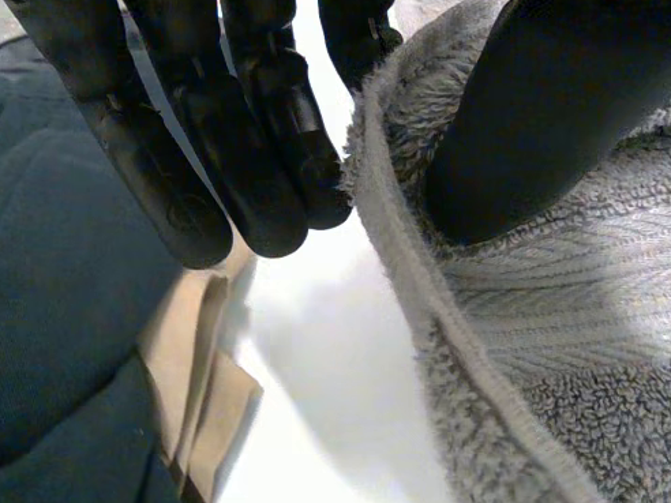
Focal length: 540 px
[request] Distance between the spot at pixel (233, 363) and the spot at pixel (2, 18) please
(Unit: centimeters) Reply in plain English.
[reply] From the spot at pixel (233, 363) to the spot at pixel (2, 18) it is 45.1 cm.
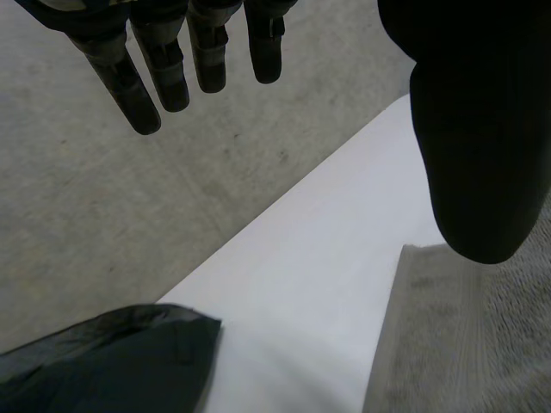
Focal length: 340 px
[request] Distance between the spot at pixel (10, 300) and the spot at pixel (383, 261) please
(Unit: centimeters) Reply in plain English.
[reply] From the spot at pixel (10, 300) to the spot at pixel (383, 261) it is 56.3 cm.
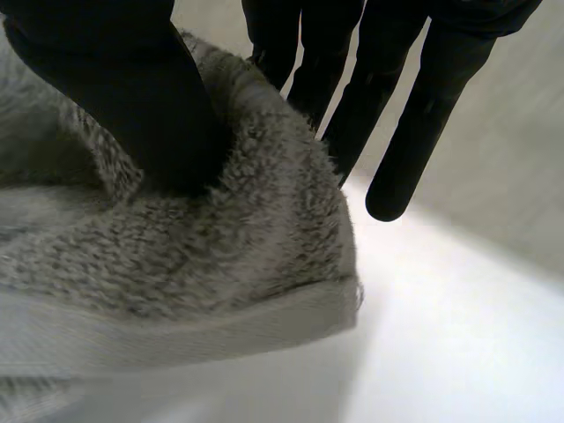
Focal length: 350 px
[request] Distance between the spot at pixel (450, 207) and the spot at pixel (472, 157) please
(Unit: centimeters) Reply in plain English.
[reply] From the spot at pixel (450, 207) to the spot at pixel (472, 157) it is 7.8 cm.
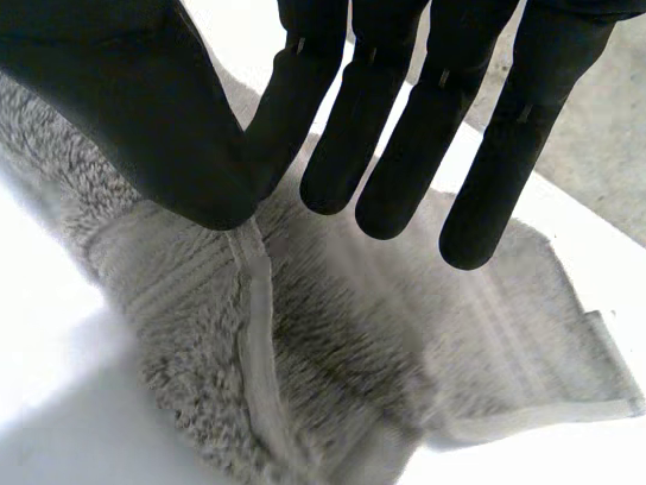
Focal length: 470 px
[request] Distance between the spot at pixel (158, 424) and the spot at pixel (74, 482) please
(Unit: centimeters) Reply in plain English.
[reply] From the spot at pixel (158, 424) to the spot at pixel (74, 482) it is 4.2 cm.
